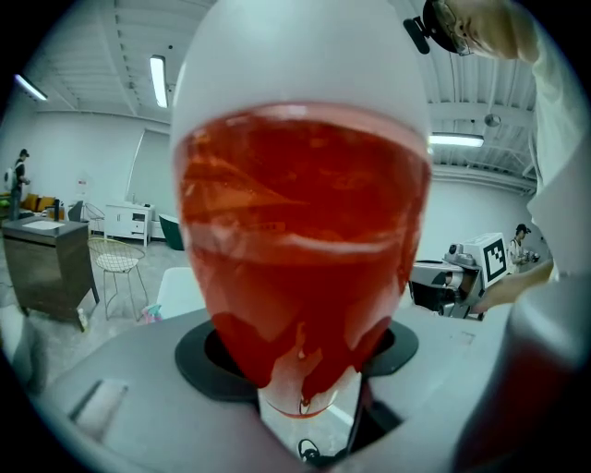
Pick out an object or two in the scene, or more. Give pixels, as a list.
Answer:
- bottle [300, 241]

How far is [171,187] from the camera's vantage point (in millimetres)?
2438
